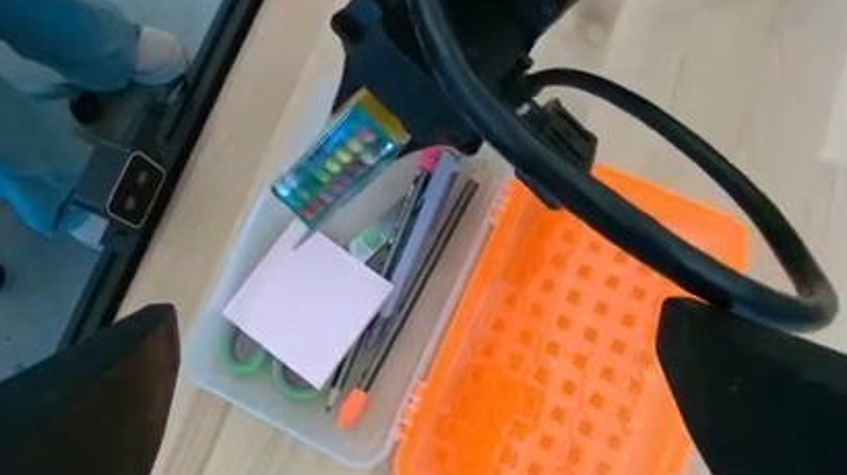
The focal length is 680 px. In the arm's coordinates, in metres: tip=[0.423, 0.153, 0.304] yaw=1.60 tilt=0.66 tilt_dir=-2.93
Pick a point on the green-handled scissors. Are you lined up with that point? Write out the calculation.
Green-handled scissors: at (248, 356)
Where the gripper would land if it went straight down: (452, 398)
Offset right in the picture ~ -0.122 m
Offset up in the picture ~ 0.024 m
Picture right, in the arm's axes = (cos(yaw), sin(yaw)) = (cos(1.60), sin(1.60)) = (-0.029, 1.000)
Picture up, in the arm's axes = (-sin(yaw), cos(yaw)) = (-1.000, -0.029)
Move = offset right * picture right + offset up * picture up = -0.122 * (-0.029, 1.000) + 0.024 * (-1.000, -0.029) = (-0.020, -0.123) m
Goal = tip + move = (0.423, 0.153) + (-0.020, -0.123) = (0.403, 0.030) m
Distance to move = sqrt((-0.020)**2 + (-0.123)**2) = 0.125 m
Lined up (within 0.02 m)? 0.125 >= 0.02, so no
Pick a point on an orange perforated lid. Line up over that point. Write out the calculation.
Orange perforated lid: at (546, 445)
Where the gripper would land if it went straight down: (452, 398)
Offset right in the picture ~ 0.053 m
Offset up in the picture ~ -0.027 m
Picture right, in the arm's axes = (cos(yaw), sin(yaw)) = (cos(1.60), sin(1.60)) = (-0.029, 1.000)
Picture up, in the arm's axes = (-sin(yaw), cos(yaw)) = (-1.000, -0.029)
Move = offset right * picture right + offset up * picture up = 0.053 * (-0.029, 1.000) + (-0.027) * (-1.000, -0.029) = (0.025, 0.054) m
Goal = tip + move = (0.423, 0.153) + (0.025, 0.054) = (0.448, 0.207) m
Distance to move = sqrt(0.025**2 + 0.054**2) = 0.060 m
Lined up before moving (within 0.02 m)? 0.060 >= 0.02, so no
